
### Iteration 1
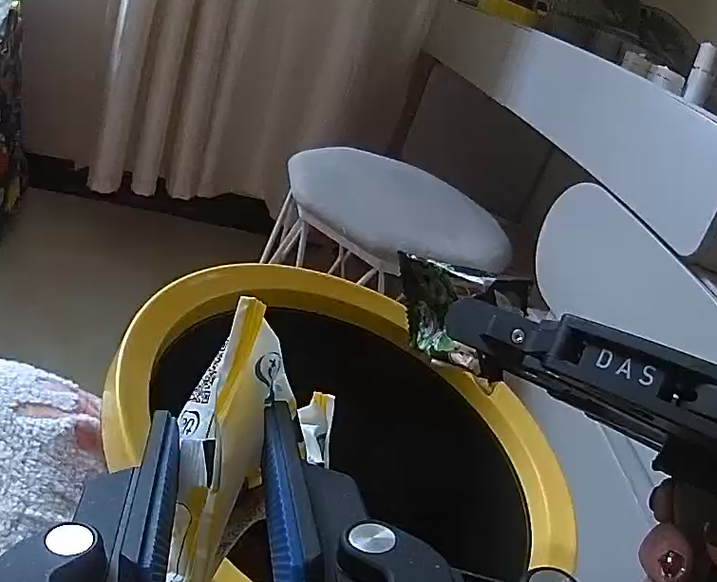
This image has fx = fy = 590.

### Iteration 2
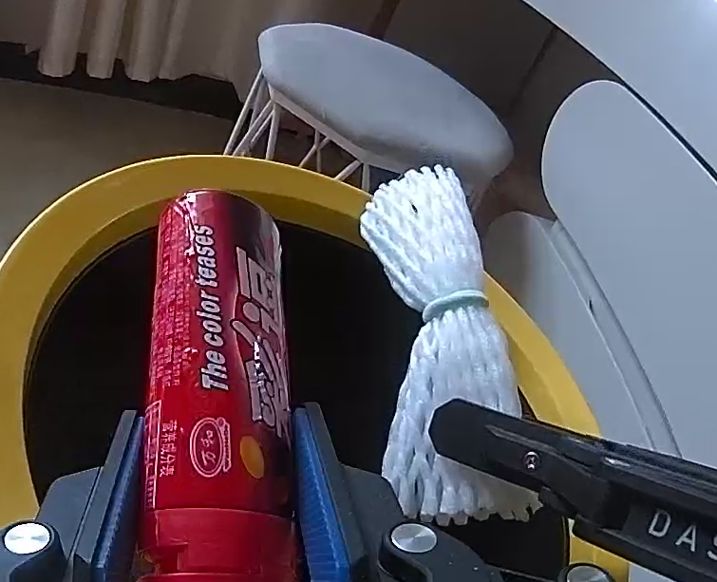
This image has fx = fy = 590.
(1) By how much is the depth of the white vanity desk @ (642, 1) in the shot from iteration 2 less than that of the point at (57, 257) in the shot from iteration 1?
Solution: 0.607 meters
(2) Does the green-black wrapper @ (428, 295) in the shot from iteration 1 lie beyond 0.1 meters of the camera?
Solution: yes
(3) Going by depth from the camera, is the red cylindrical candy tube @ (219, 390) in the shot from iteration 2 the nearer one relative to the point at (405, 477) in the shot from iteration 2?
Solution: yes
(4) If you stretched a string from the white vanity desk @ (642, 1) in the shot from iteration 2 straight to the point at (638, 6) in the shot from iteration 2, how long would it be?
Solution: 0.008 meters
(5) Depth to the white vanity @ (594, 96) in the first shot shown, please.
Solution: 0.710 meters
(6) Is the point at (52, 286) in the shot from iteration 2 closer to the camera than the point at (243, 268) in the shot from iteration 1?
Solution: yes
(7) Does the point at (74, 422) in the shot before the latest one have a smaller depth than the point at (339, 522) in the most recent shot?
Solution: no
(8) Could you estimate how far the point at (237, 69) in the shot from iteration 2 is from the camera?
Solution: 1.190 meters
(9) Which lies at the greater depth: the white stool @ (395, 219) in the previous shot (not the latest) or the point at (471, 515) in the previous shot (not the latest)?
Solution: the white stool @ (395, 219) in the previous shot (not the latest)
